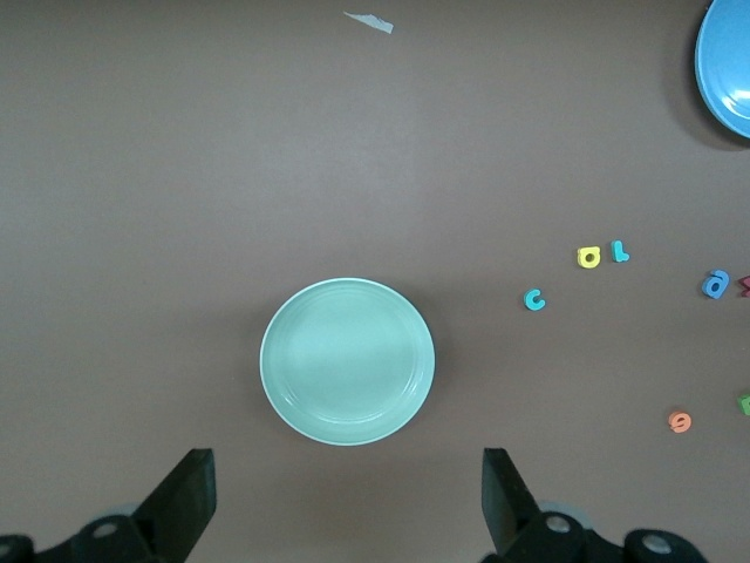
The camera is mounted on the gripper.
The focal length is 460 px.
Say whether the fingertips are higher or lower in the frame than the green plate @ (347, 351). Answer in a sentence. The fingertips are lower in the frame.
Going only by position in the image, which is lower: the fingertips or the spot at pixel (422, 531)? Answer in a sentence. In the image, the spot at pixel (422, 531) appears lower than the fingertips.
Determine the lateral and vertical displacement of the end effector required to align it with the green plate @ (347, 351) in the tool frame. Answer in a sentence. To line the gripper up with the green plate @ (347, 351) in its own frame, it should move 2.7cm to the left and 4.6cm down.
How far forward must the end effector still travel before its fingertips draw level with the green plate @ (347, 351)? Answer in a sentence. Projected onto the approach axis, the distance from the fingertips to the green plate @ (347, 351) comes to 36.9cm.
